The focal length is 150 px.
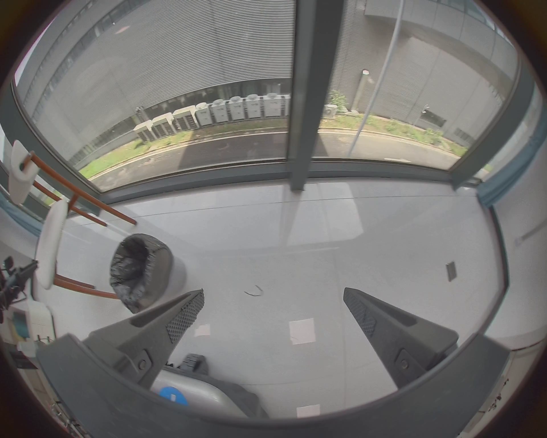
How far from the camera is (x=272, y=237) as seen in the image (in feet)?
2.082

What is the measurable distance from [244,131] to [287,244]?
0.513m

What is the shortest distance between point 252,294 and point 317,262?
0.965ft

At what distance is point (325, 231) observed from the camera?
64.0cm

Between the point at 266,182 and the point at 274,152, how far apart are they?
0.154 m

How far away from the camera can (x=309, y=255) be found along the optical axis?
0.602 metres

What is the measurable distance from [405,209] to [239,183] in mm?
960

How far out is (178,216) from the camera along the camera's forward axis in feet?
2.225

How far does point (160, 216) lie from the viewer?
26.74 inches

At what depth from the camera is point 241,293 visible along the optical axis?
0.546 m

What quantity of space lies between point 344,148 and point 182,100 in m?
0.758

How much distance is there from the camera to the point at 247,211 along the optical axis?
2.246 ft

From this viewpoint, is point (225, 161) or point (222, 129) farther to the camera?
point (225, 161)

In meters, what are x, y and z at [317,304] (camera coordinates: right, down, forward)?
(0.179, 0.338, 0.524)

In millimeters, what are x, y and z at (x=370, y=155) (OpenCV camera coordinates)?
(577, -372, 728)

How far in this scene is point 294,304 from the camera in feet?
1.731

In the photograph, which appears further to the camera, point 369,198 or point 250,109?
point 369,198

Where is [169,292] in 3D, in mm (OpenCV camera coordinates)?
(-460, 323, 534)

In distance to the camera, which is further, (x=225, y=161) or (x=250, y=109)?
(x=225, y=161)

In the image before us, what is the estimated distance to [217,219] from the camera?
67.0cm

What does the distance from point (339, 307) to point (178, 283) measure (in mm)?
689
